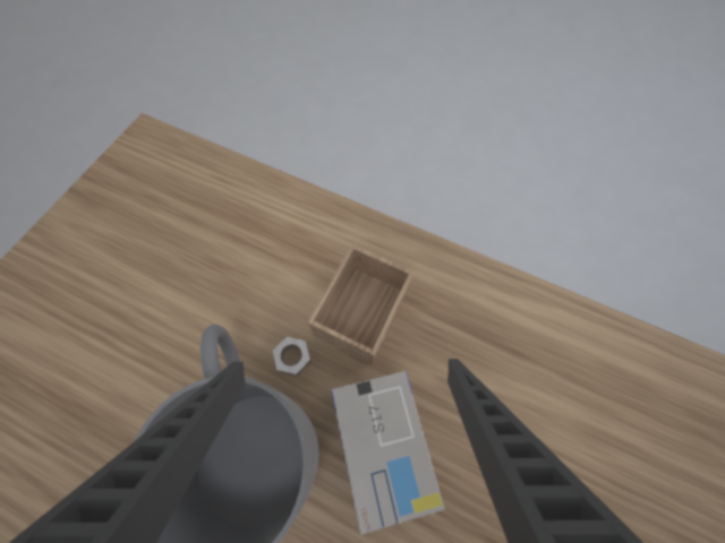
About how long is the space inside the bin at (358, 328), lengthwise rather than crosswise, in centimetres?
6
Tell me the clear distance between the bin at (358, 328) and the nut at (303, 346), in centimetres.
1
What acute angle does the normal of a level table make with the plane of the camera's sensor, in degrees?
67
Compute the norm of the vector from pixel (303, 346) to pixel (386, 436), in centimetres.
9
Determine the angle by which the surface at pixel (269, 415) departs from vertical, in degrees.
90
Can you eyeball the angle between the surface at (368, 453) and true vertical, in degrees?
90
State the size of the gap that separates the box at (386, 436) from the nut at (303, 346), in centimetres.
3
